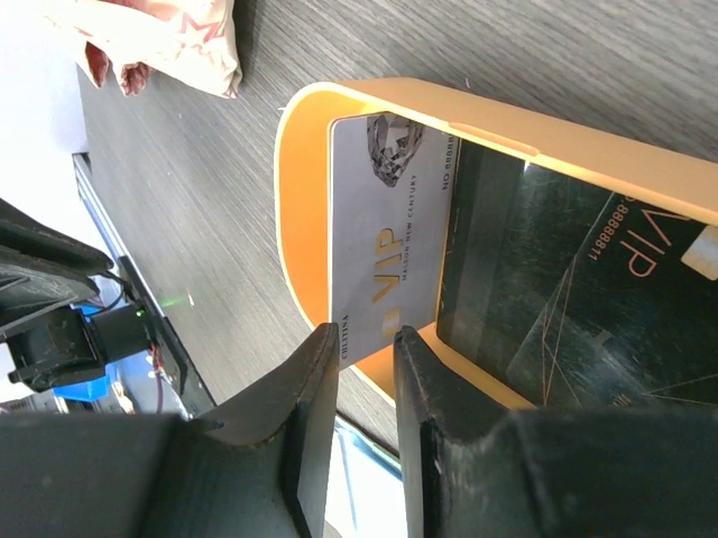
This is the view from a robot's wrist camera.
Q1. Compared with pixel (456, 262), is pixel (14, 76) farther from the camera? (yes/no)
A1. Yes.

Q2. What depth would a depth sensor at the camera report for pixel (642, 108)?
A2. 120 millimeters.

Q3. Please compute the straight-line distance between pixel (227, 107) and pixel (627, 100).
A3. 240 millimeters.

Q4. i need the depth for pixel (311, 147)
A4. 185 millimeters.

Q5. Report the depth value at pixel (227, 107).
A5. 302 millimeters.

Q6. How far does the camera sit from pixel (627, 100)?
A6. 123 millimeters.

